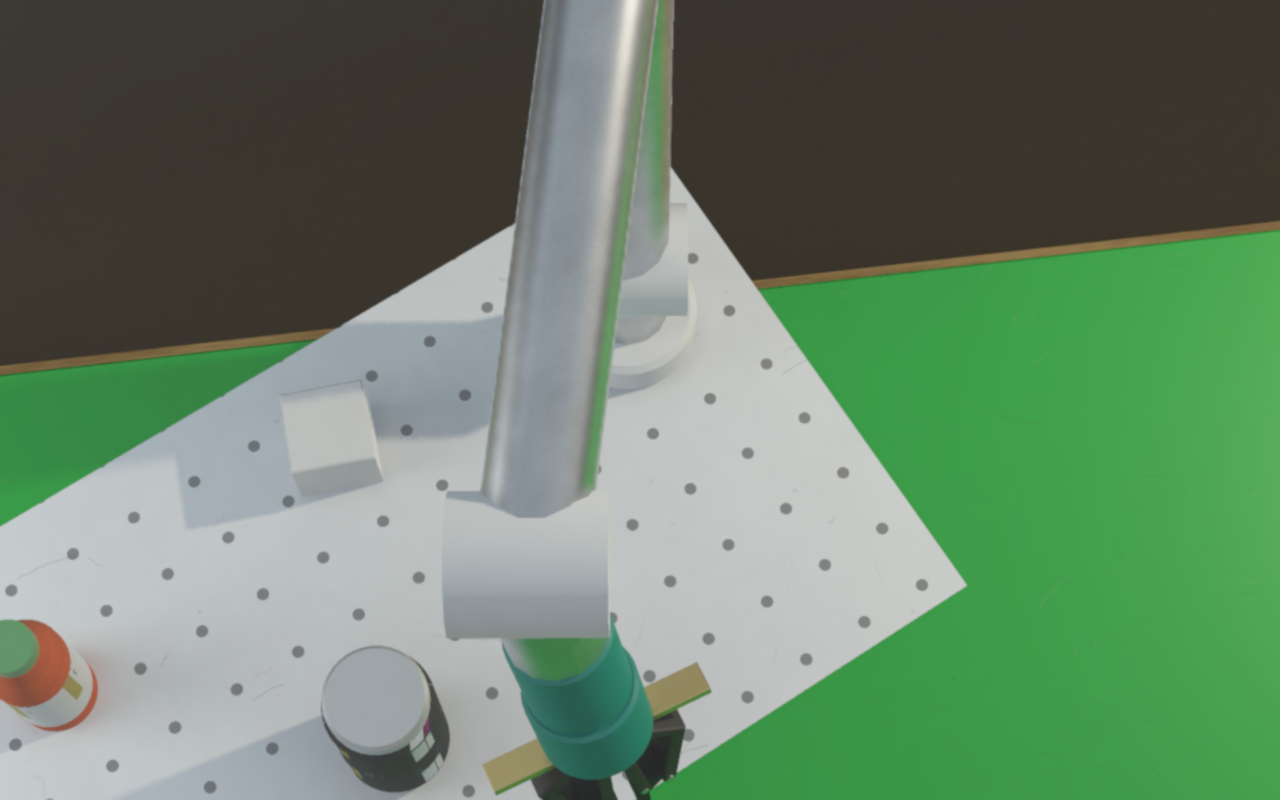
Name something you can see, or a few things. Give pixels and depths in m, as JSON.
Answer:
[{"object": "bottle", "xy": [44, 676], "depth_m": 1.335}, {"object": "jar", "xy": [385, 718], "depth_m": 1.296}]

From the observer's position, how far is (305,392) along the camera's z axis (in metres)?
1.436

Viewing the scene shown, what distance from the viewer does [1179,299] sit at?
1.510 meters

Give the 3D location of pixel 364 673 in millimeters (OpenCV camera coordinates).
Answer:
(-150, 149, 1303)

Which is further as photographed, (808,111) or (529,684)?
(808,111)

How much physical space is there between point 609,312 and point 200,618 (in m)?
0.497

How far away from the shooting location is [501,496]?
1.037 m

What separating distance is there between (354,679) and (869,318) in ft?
1.360

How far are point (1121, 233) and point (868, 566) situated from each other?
827 millimetres

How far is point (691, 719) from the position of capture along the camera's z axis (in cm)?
142.3

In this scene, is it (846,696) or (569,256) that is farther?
(846,696)

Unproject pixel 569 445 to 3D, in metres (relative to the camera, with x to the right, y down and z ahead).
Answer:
(-0.030, 0.020, 1.037)

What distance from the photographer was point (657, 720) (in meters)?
1.225

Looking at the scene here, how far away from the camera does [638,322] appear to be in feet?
4.689

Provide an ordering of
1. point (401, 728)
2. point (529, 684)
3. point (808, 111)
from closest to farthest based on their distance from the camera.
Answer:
point (529, 684)
point (401, 728)
point (808, 111)

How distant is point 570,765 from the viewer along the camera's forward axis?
1.187 metres

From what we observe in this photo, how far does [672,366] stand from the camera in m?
1.476

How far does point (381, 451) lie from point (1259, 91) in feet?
2.755
